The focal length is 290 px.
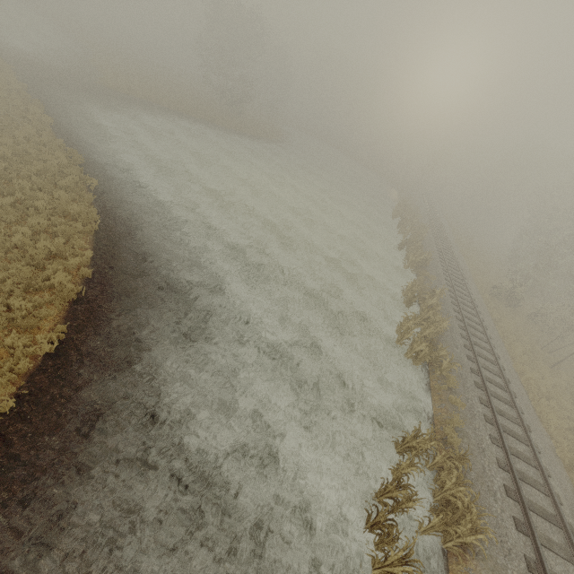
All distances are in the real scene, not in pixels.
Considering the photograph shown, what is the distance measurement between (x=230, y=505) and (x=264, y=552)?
127 cm

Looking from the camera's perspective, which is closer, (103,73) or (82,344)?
(82,344)

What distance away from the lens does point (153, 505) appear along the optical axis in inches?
259

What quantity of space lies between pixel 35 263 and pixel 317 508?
1183 centimetres

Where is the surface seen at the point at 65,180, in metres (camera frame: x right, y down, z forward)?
(-10.31, -4.96, 13.38)

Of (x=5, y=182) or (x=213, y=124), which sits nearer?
(x=5, y=182)

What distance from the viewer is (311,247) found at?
20.6 metres

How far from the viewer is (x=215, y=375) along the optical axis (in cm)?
973

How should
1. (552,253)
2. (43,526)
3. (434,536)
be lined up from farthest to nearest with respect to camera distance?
(552,253) > (434,536) > (43,526)

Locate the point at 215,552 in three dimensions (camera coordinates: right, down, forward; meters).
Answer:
(-1.60, 5.94, 6.43)

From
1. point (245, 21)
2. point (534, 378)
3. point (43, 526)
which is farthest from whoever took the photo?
point (245, 21)

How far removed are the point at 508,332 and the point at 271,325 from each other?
1889cm

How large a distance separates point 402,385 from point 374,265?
1127cm

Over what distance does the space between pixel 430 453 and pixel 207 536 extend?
8.39 metres

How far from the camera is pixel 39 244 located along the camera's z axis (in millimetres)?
9992

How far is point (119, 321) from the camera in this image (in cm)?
970

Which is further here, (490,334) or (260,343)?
(490,334)

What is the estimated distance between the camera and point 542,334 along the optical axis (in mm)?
20266

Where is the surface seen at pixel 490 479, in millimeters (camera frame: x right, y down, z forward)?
(7073, 6698, 9992)
